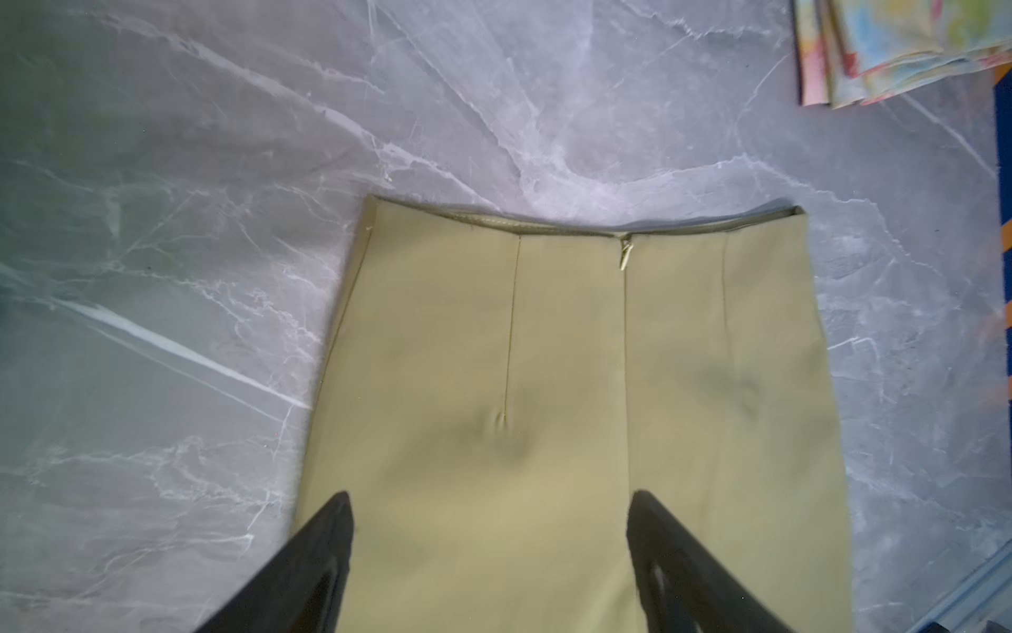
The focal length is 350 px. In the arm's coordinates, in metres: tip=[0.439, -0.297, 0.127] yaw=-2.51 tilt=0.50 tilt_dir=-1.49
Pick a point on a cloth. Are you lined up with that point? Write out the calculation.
Cloth: at (535, 381)
Spot straight below the gripper: (435, 398)
Error right in the image ≈ 0.061 m
Error up in the image ≈ 0.005 m
Image right, in the arm's axes = (cos(yaw), sin(yaw)) = (cos(-2.51), sin(-2.51)) = (-0.807, -0.590)
Image up, in the arm's axes = (-sin(yaw), cos(yaw)) = (0.590, -0.807)
Move = error right × image right + error up × image up = 0.061 × (-0.807, -0.590) + 0.005 × (0.590, -0.807) = (-0.046, -0.040) m
New position = tip + move = (0.439, -0.297) + (-0.046, -0.040) = (0.393, -0.337) m
Distance to move = √((-0.046)² + (-0.040)²) = 0.061 m
Lined up (within 0.02 m)? 0.061 ≥ 0.02, so no
